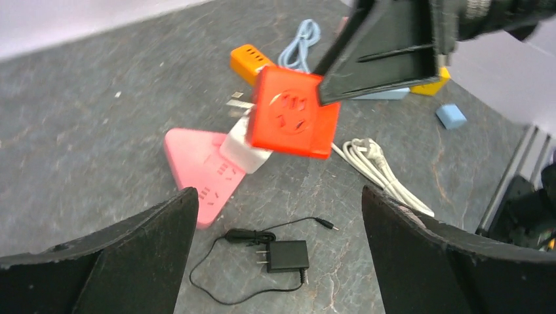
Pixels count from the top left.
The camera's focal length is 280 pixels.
> What is the 3D position of the white charger relative to the camera, given as x, y, z in m with axes x right, y down, z forward?
-0.045, -0.002, 0.353
